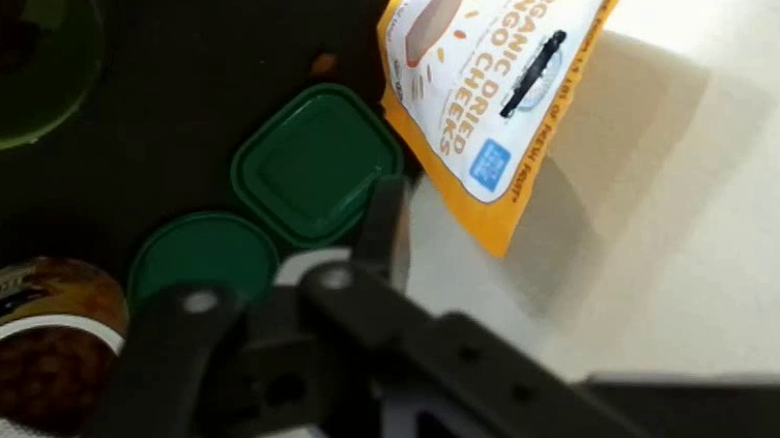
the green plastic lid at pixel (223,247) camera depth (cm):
46.2
